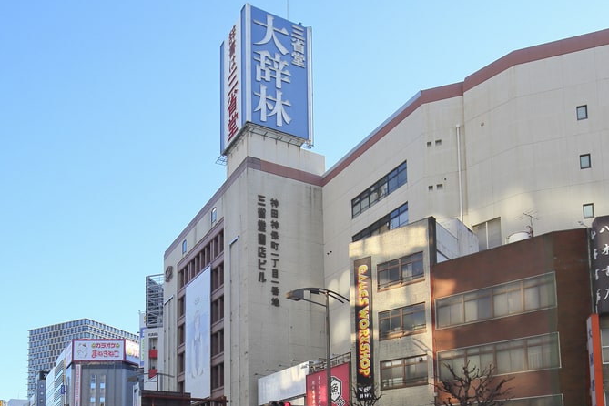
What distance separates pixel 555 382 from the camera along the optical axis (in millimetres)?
49001

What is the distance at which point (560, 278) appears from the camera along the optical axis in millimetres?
49718

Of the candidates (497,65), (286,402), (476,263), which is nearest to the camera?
(286,402)

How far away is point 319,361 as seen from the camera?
6829 centimetres

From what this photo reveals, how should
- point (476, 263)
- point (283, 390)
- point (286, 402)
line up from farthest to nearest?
point (283, 390) → point (476, 263) → point (286, 402)

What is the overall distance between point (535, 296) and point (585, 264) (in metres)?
3.13

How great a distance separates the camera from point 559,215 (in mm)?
58898

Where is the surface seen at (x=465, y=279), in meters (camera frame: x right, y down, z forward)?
(9.43, 4.53, 55.02)

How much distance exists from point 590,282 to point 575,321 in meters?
2.19

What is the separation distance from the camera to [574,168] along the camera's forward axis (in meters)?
58.9

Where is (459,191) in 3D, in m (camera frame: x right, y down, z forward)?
(10.90, -0.81, 66.16)

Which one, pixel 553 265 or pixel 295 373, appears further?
pixel 295 373

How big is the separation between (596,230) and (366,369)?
19.1 metres

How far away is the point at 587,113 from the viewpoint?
194 ft

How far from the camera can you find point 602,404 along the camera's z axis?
46.6 metres

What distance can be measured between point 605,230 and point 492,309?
823 centimetres

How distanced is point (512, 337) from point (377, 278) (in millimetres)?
12425

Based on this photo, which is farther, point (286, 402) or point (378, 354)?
point (378, 354)

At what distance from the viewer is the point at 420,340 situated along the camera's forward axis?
2268 inches

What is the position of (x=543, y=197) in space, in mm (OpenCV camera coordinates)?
(15078, -320, 59745)

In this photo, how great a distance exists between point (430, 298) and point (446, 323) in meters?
2.12

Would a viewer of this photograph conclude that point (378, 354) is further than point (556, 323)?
Yes

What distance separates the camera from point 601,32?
5973 centimetres
